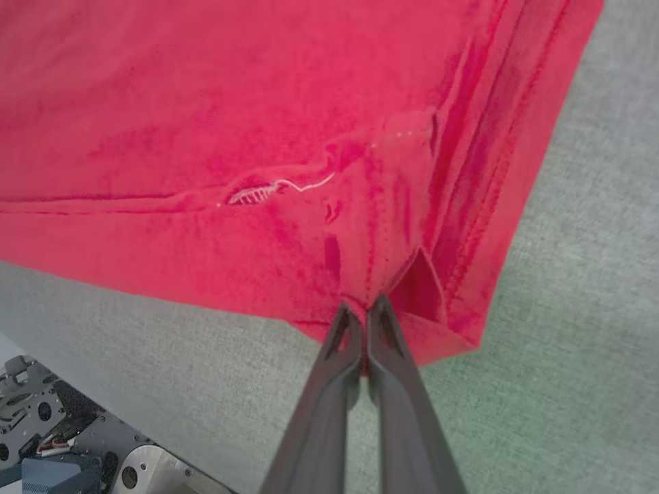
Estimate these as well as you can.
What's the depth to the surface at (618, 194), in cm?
The depth is 10.6 centimeters.

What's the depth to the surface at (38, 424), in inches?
About 17.1 inches from the camera.

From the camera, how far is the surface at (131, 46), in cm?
Somewhere near 16.1 centimeters.

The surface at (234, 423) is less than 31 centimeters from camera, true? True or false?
True.

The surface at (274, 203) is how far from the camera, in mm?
About 129 millimeters.

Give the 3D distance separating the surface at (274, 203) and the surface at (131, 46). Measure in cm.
Roughly 10.9 centimeters in a straight line.

